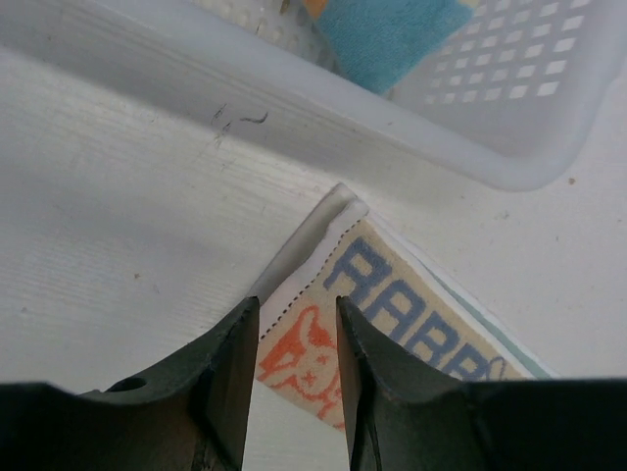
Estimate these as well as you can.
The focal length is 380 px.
true distance the surface at (246,205) to the surface at (362,99) = 12 centimetres.
true distance the surface at (20,249) to the surface at (330,274) = 17 centimetres.
true distance the surface at (160,204) to the surface at (20,220) = 7 centimetres.
